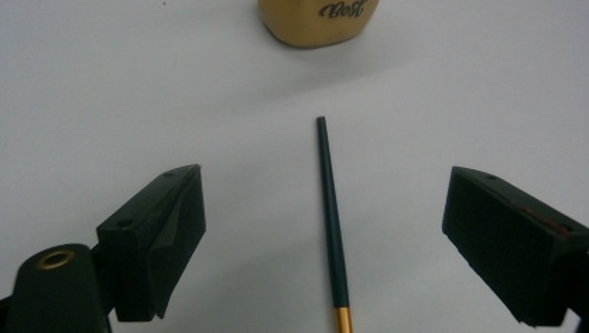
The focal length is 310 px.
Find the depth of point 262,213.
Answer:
6.3 in.
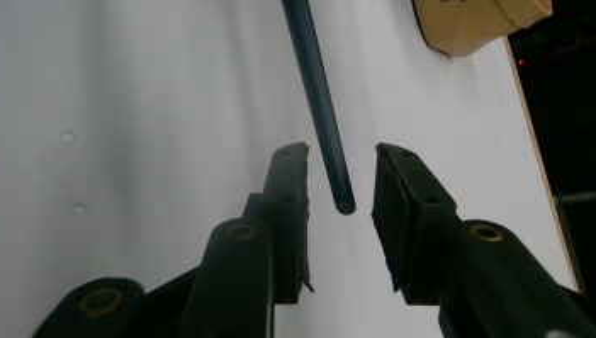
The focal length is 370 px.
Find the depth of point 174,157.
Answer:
5.3 in.
